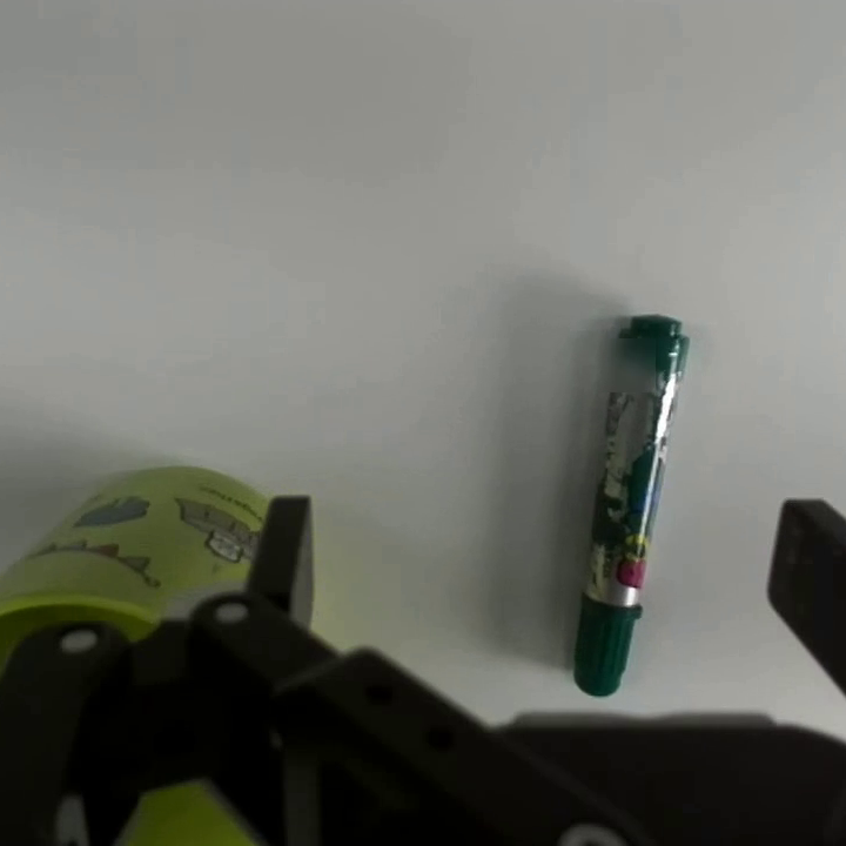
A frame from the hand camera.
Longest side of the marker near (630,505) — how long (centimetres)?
Approx. 12.1 centimetres.
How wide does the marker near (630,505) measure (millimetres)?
Approx. 18 millimetres.
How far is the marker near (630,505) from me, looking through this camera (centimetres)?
Approx. 25.5 centimetres.
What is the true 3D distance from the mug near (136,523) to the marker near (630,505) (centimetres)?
Approx. 14.0 centimetres.
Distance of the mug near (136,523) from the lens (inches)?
Approx. 8.4 inches.
